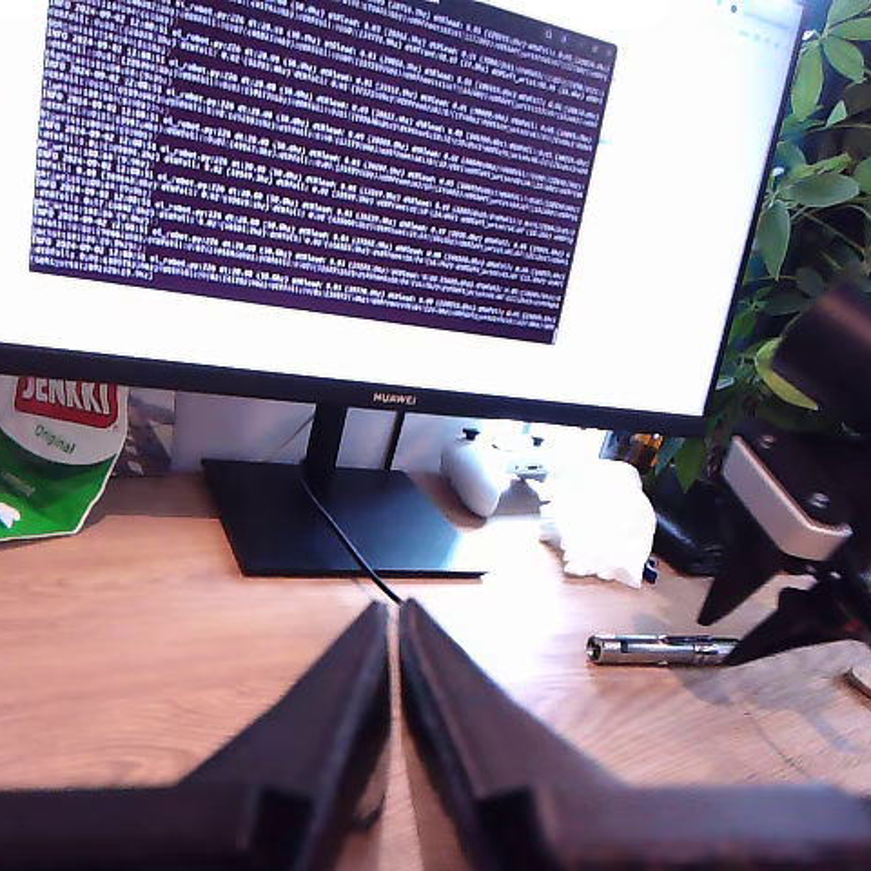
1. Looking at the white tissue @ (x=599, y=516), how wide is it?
approximately 3.6 inches
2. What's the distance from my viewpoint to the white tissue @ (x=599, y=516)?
approximately 26.2 inches
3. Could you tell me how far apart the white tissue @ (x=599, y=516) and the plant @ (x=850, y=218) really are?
approximately 15.5 inches
